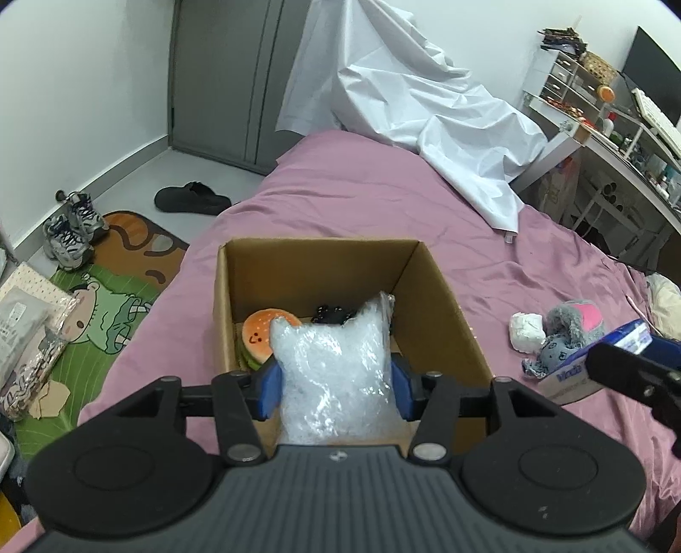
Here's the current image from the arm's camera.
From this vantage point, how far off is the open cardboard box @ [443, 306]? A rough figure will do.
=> About 22 cm
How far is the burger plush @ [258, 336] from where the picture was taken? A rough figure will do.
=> About 22 cm
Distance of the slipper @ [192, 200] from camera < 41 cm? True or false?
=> False
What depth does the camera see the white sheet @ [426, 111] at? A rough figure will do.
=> About 64 cm
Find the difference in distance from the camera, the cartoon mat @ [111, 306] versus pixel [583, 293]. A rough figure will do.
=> About 29 cm
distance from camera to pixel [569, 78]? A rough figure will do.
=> About 58 cm
